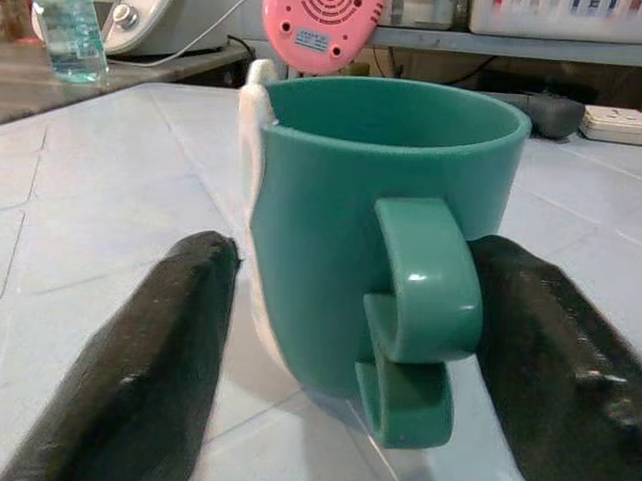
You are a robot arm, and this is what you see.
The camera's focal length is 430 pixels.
**Between the point at (403,351) and the point at (189,443), how far is it? Answer in mm. Reply in plain English.**
The distance from the point at (189,443) to the point at (403,351) is 38 mm.

**Which is the more faraway one, the point at (535,375) or the point at (118,91)? Reply in plain English.**
Of the point at (535,375) and the point at (118,91), the one sitting further away is the point at (118,91).

**Check whether the distance from the camera to the point at (535,460) is below 160 mm. Write 1 for yes and 0 for no.**
1

**What's nearer the camera in this picture, the point at (189,443) or the point at (561,203)? Reply in plain English.**
For the point at (189,443) versus the point at (561,203), closer to the camera is the point at (189,443).

**For my depth test, please say which of the point at (403,351) and the point at (222,158) is the farther object. Reply in plain English.**
As for the point at (403,351) and the point at (222,158), the farther away is the point at (222,158).

